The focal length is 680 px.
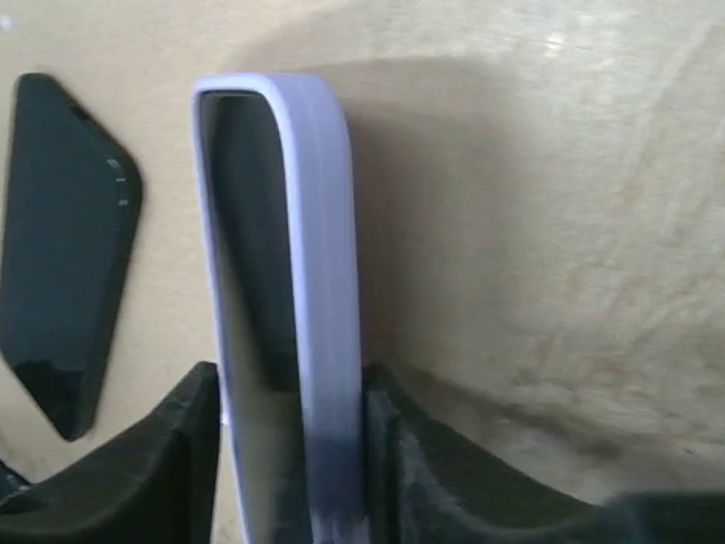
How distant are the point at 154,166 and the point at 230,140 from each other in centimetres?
7.4

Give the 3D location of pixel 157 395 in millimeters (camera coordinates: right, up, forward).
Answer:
(-76, -45, 239)

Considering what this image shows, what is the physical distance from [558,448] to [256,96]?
0.303ft

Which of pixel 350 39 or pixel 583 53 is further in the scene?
pixel 350 39

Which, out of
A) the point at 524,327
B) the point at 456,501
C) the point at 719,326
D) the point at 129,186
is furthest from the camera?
the point at 129,186

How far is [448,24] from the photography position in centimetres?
13.2

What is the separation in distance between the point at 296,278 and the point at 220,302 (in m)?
0.039

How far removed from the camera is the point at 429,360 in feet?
0.511

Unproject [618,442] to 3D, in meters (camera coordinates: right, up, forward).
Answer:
(0.049, -0.033, 0.132)

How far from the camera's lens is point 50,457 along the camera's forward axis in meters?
0.325

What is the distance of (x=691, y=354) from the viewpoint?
0.394ft

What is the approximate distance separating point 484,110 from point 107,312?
0.162 metres

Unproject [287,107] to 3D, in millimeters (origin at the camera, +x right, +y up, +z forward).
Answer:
(-13, 28, 115)

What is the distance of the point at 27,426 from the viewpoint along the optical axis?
0.335 meters

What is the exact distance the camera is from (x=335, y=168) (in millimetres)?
120

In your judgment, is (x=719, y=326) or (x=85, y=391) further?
(x=85, y=391)

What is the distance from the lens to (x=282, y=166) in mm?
122

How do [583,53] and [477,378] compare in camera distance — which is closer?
[583,53]

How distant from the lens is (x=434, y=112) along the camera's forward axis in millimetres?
139

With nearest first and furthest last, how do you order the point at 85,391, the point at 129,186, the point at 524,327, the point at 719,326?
1. the point at 719,326
2. the point at 524,327
3. the point at 129,186
4. the point at 85,391

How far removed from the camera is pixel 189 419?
0.104m

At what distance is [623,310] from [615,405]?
1.9 centimetres

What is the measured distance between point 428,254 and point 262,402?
0.049 metres
